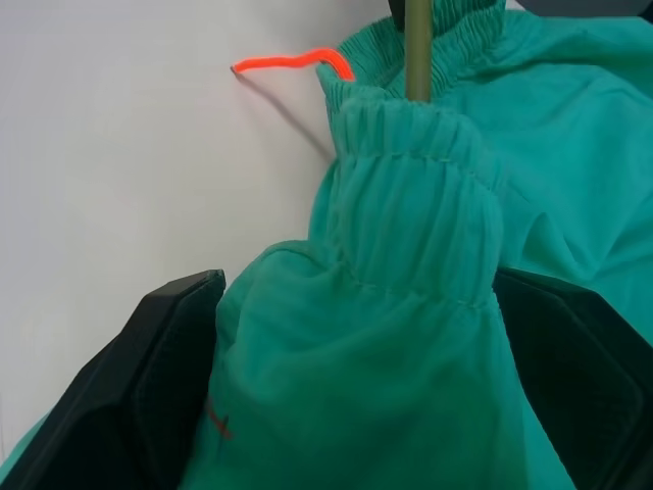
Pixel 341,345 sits 0.070 meters from the camera.
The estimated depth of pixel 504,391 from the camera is 0.074 meters.
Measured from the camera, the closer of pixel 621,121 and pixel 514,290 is pixel 514,290.
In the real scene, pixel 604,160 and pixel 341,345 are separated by 0.121 meters, point to point.
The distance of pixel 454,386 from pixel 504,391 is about 0.011 meters.
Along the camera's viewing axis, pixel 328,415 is 0.067 meters out.
